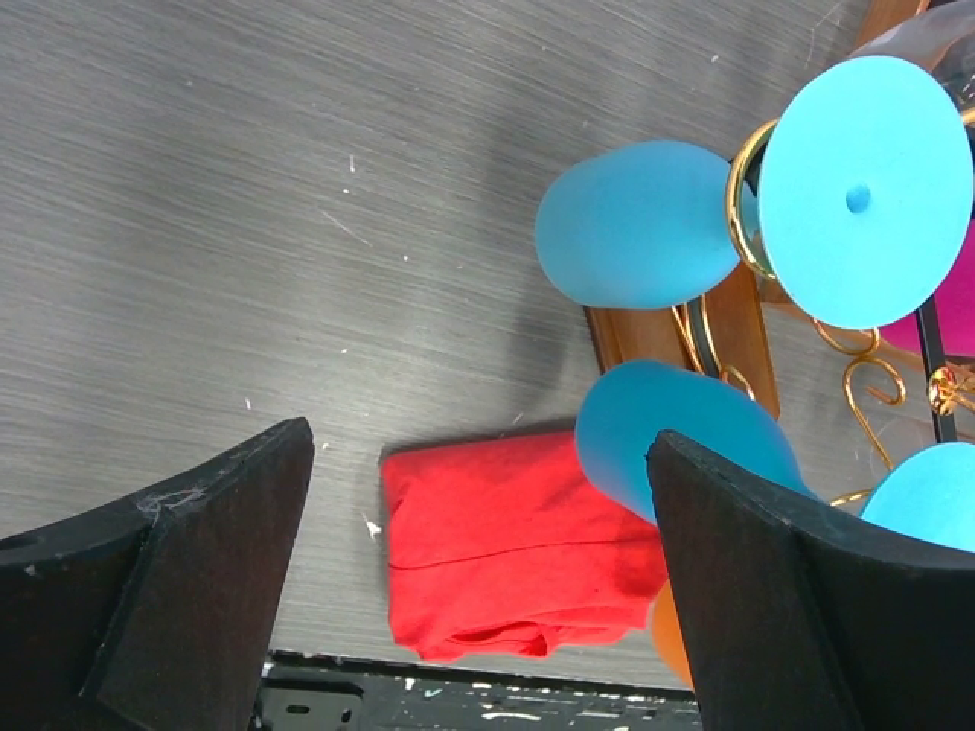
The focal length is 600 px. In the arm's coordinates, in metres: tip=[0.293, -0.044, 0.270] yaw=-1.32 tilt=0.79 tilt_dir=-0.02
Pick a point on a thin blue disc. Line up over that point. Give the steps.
Thin blue disc: pixel (864, 186)
Spot straight below the gripper: (380, 342)
Error right in the picture ≈ 0.115 m
Error up in the picture ≈ 0.067 m
Picture right, in the arm's axes = (cos(yaw), sin(yaw)) = (cos(-1.32), sin(-1.32)) = (0.248, -0.969)
Picture up, in the arm's axes = (-sin(yaw), cos(yaw)) = (0.969, 0.248)
Move = error right × picture right + error up × picture up = 0.115 × (0.248, -0.969) + 0.067 × (0.969, 0.248) = (0.093, -0.095) m
Target = tip + move = (0.293, -0.044) + (0.093, -0.095) = (0.386, -0.139) m
Distance to move = √(0.093² + (-0.095)²) = 0.133 m
Lined up already (within 0.02 m)? 0.133 ≥ 0.02, so no
